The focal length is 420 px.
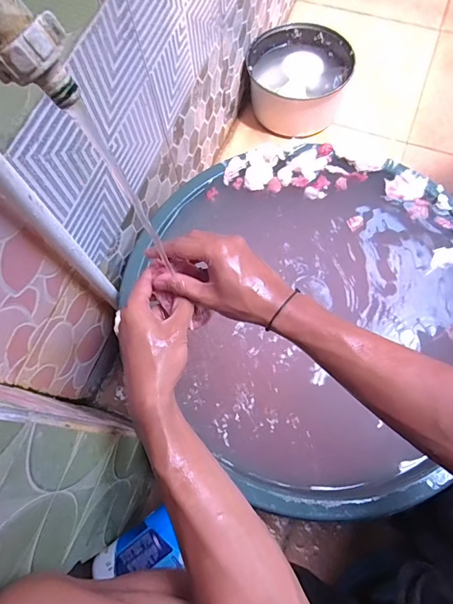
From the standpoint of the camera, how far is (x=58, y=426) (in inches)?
13.59

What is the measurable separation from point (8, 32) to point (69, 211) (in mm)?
326

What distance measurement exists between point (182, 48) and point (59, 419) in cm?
56.4

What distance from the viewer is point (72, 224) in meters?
0.517

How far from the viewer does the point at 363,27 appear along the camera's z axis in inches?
42.05

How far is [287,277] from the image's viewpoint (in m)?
0.608

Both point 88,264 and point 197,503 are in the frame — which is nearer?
point 197,503

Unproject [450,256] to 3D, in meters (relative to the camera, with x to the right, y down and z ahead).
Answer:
(0.325, -0.066, 0.598)

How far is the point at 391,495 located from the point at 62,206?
51.0cm

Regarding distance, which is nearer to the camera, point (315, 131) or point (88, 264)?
point (88, 264)

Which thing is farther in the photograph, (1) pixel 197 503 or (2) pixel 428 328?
(2) pixel 428 328

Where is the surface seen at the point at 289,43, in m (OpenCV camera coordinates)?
(0.141, -0.579, 0.936)

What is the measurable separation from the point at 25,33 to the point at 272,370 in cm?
46.0

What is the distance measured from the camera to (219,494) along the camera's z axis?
356 millimetres

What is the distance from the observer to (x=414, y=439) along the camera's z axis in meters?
0.357

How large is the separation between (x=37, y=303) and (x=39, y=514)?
0.792 feet

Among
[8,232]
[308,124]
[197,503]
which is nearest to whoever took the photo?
[197,503]

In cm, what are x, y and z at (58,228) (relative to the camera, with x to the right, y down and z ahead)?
(-17.9, -7.8, 44.8)

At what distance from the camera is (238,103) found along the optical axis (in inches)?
37.45

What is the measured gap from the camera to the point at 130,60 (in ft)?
1.701

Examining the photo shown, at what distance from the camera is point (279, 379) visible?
1.839ft

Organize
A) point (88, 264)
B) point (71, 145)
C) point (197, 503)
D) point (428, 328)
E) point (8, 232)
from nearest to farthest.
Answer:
1. point (197, 503)
2. point (8, 232)
3. point (71, 145)
4. point (88, 264)
5. point (428, 328)

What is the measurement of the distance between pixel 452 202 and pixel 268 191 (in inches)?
10.86
